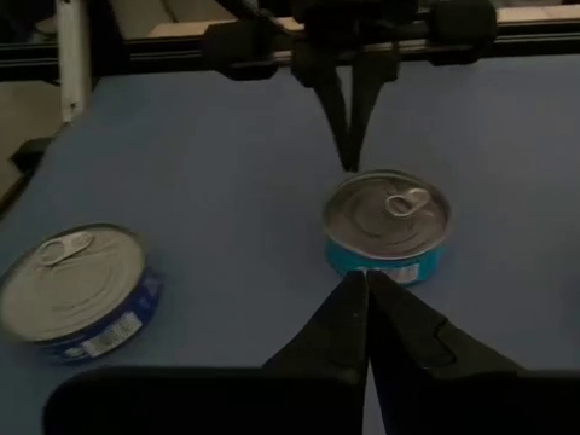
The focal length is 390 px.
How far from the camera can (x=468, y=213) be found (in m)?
0.291

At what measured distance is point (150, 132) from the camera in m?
0.422

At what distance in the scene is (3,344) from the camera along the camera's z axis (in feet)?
0.833

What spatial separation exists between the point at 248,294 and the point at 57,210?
0.192 m

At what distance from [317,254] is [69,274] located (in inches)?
6.12

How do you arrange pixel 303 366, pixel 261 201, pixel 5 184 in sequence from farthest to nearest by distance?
pixel 5 184 → pixel 261 201 → pixel 303 366

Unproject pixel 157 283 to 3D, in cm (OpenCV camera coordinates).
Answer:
(-8.5, 4.3, 26.3)

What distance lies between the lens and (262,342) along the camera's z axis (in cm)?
23.4

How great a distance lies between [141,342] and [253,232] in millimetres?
105

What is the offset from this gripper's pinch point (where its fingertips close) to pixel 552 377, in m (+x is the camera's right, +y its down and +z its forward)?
(0.002, -0.005, -0.075)

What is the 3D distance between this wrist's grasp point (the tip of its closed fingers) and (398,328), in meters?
0.037

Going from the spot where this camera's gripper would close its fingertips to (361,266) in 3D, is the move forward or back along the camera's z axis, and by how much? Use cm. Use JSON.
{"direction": "forward", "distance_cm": 13.5}

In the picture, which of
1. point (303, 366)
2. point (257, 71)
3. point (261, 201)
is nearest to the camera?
point (303, 366)

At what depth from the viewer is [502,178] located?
12.45 inches

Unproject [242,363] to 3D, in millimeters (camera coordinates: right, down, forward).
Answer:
(-27, 83, 226)

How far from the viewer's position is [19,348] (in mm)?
250

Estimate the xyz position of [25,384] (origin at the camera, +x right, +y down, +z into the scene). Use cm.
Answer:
(-14.7, 9.4, 23.3)

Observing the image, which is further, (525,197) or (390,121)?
(390,121)

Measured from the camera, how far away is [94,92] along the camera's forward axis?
50.0 cm

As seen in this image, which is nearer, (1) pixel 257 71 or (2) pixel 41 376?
(2) pixel 41 376

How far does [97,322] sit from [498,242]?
0.851ft

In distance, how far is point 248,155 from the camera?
0.375 meters

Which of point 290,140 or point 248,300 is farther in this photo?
point 290,140

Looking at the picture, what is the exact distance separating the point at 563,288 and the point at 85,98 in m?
0.501

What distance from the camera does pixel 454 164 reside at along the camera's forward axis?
335 millimetres

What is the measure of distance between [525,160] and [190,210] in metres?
0.292

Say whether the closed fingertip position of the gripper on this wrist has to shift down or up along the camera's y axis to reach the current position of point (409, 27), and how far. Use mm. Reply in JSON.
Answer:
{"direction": "up", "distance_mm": 140}
